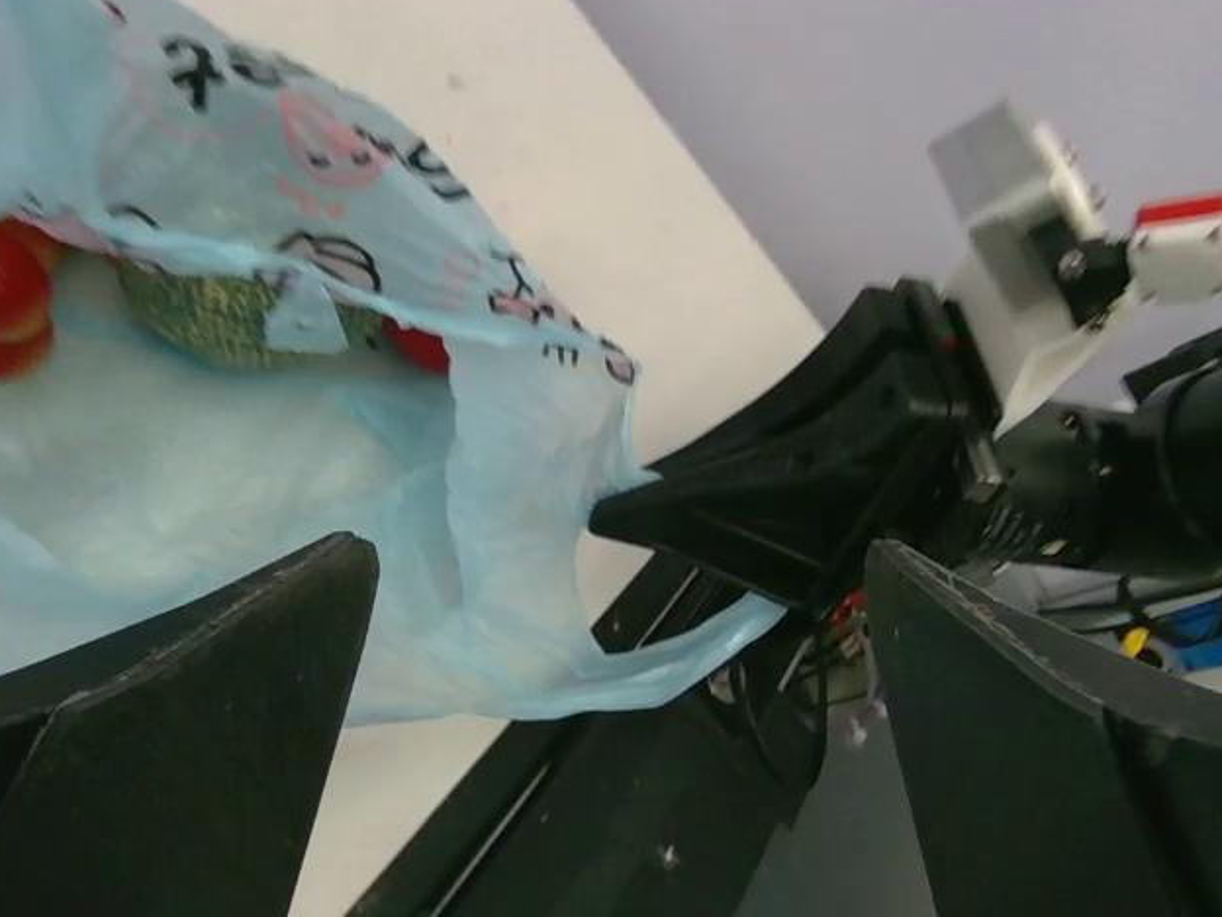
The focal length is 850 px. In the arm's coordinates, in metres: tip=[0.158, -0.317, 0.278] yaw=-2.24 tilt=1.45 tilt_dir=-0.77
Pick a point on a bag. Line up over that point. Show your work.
Bag: at (46, 504)
Where the gripper would land: (218, 767)
Error right in the image ≈ -0.087 m
Error up in the image ≈ 0.088 m
Image right, in the arm's axes = (cos(yaw), sin(yaw)) = (cos(-2.24), sin(-2.24)) = (-0.620, -0.784)
Image up, in the arm's axes = (-sin(yaw), cos(yaw)) = (0.784, -0.620)
Move = error right × image right + error up × image up = -0.087 × (-0.620, -0.784) + 0.088 × (0.784, -0.620) = (0.123, 0.014) m
New position = tip + move = (0.158, -0.317) + (0.123, 0.014) = (0.281, -0.303) m
Distance to move = √(0.123² + 0.014²) = 0.124 m
Already lined up (within 0.02 m)? 0.124 ≥ 0.02, so no
